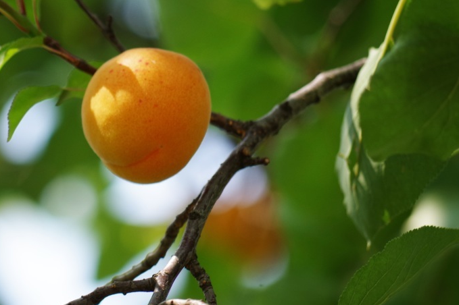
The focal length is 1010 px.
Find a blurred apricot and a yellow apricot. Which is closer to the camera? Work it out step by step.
Blurred apricot: pixel (245, 231), depth ≈ 59.1 cm
Yellow apricot: pixel (146, 113), depth ≈ 30.6 cm
Depths: 30.6 < 59.1
Closer: yellow apricot
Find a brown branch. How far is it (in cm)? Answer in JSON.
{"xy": [160, 246], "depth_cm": 32.4}
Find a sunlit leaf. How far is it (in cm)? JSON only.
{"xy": [376, 176], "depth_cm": 30.6}
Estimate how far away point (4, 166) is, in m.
0.69
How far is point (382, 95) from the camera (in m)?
0.28
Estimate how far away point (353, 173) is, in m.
0.32
